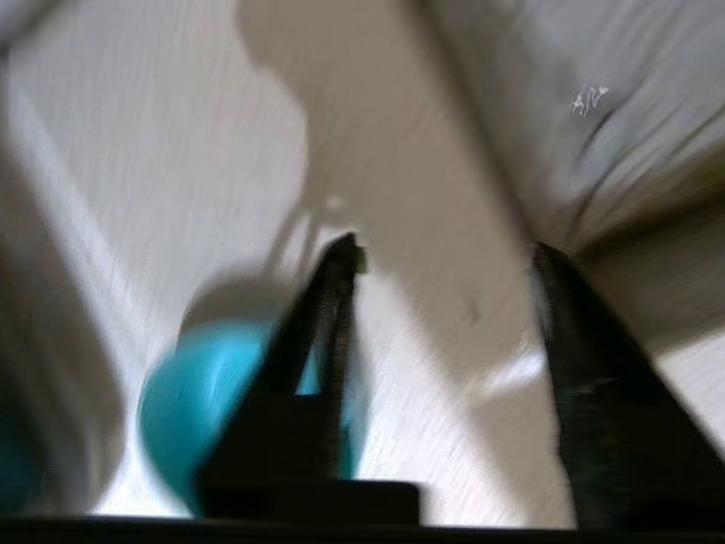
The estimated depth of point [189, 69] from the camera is 10.5 inches.
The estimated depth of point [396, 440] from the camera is 10.9 inches.
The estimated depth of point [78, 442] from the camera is 12.8 inches.
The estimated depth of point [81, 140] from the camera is 11.3 inches.
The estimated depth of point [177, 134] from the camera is 10.8 inches.
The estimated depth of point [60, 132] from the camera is 11.4 inches.
